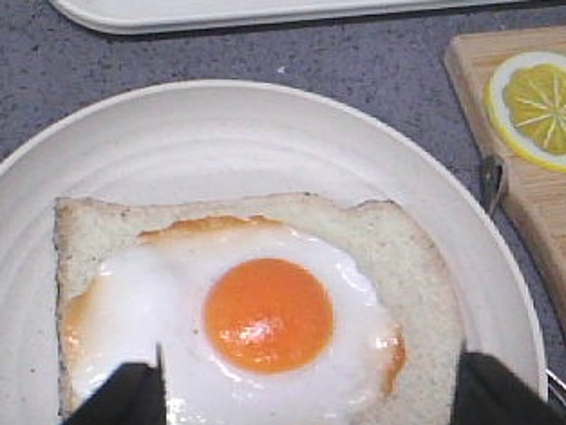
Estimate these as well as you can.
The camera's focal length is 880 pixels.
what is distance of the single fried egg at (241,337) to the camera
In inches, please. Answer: It's about 10.9 inches away.
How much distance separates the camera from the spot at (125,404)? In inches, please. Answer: I'd say 4.0 inches.
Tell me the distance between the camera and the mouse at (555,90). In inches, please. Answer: I can't see the mouse here.
